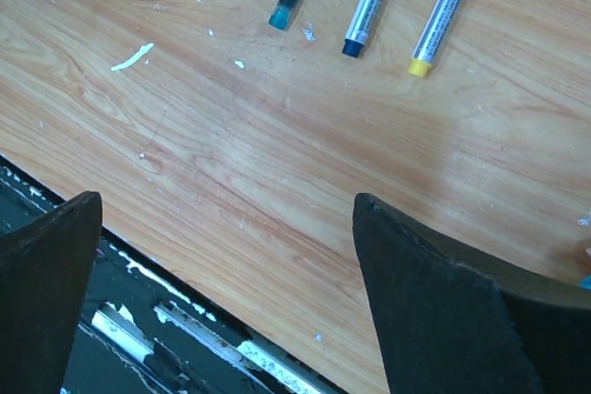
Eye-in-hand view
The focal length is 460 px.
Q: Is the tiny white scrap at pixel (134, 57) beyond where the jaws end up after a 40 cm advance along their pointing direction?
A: no
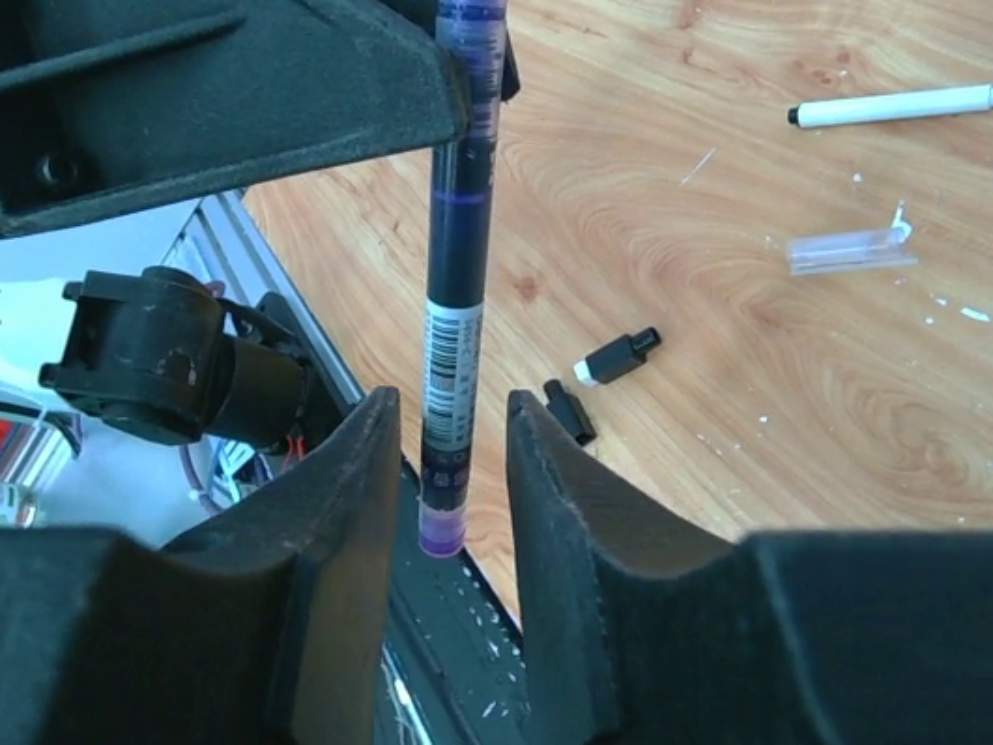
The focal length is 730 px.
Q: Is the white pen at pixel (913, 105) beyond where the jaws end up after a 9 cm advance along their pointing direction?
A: yes
